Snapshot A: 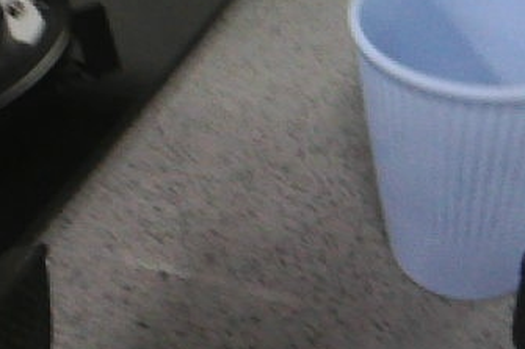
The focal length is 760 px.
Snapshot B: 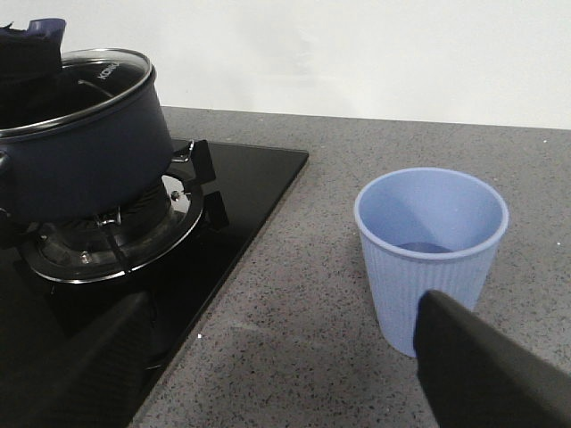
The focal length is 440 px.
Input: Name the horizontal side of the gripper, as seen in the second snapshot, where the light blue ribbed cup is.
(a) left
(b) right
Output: b
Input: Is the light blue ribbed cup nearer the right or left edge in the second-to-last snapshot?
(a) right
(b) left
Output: a
